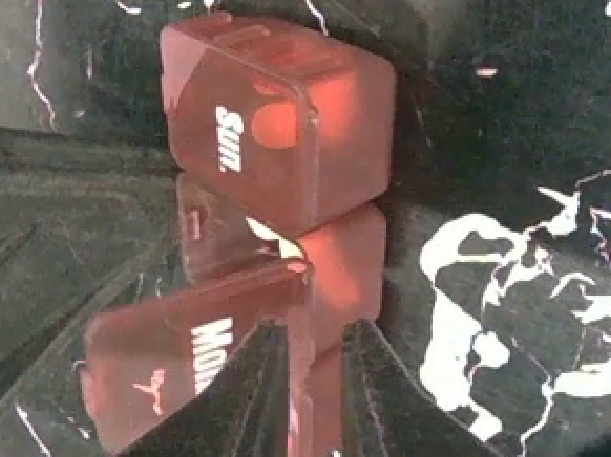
- the red pill organizer located at (274, 95) - width: 39 millimetres.
